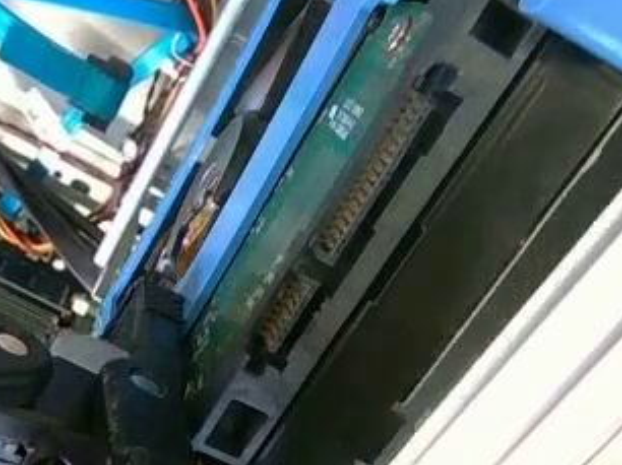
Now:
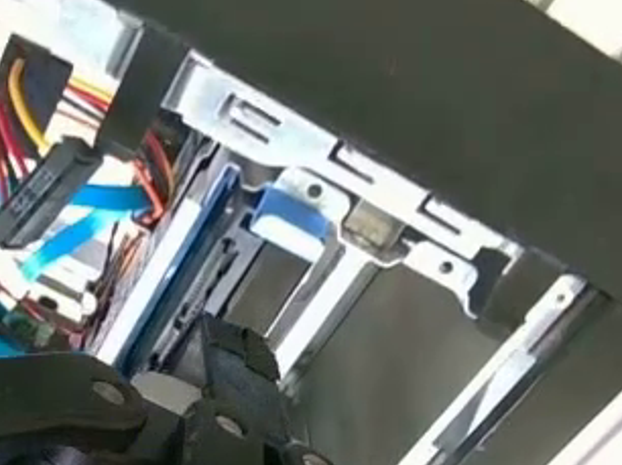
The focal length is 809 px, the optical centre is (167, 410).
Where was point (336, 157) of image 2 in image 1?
out of view
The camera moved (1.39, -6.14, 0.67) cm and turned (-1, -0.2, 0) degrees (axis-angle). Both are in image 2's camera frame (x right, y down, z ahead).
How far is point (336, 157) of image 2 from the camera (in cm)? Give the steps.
In image 1: out of view, so can't triangulate
Depth by eye ≈ 16.2 cm
